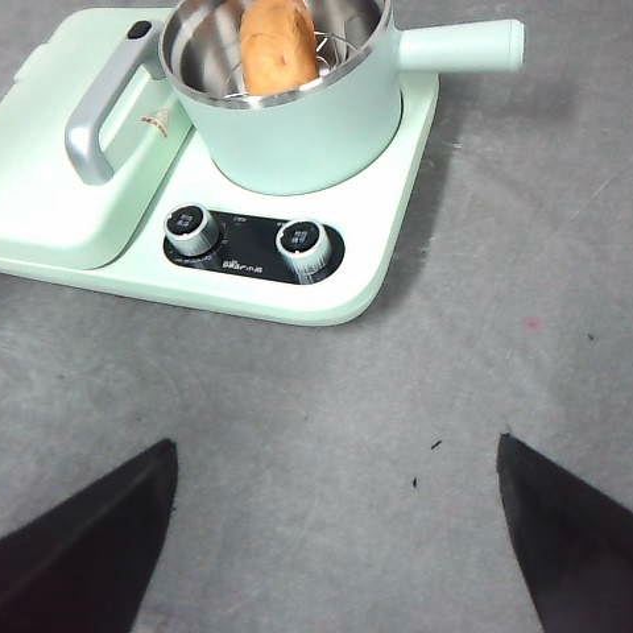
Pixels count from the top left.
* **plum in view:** No
* **pixel of the potato:** (x=276, y=44)
